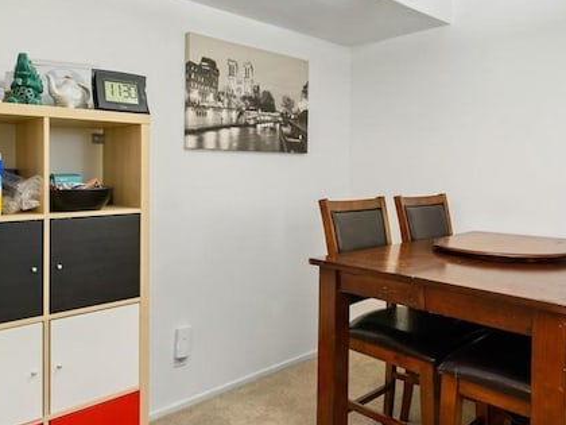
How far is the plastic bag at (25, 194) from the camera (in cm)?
160.9
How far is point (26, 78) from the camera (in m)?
1.604
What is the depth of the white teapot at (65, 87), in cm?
172.9
